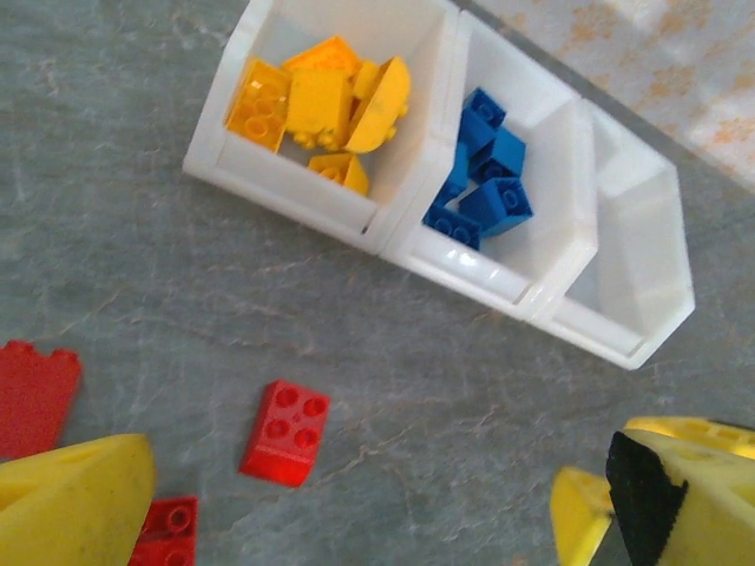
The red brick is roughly 35 mm across.
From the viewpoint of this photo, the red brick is 228 mm away.
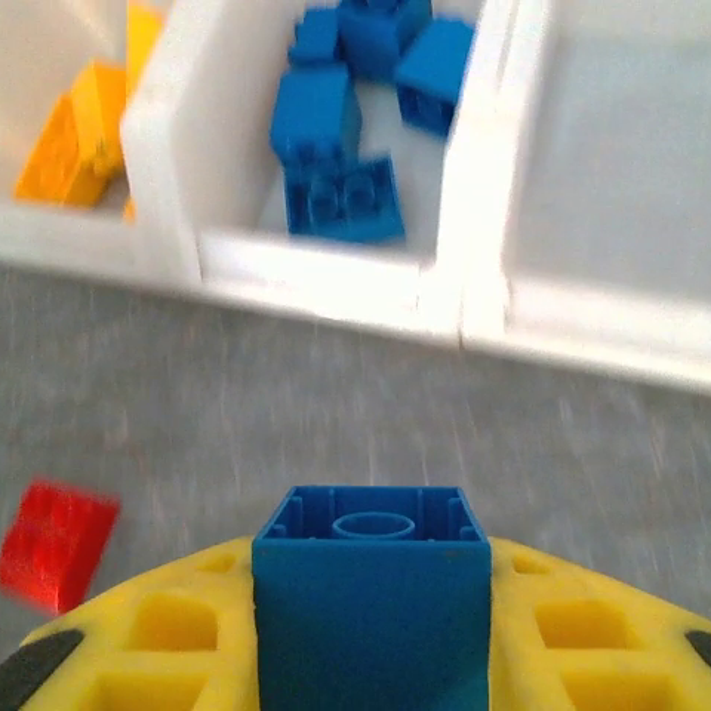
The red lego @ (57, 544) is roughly 36 mm across.
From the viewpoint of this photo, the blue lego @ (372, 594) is 71 mm away.
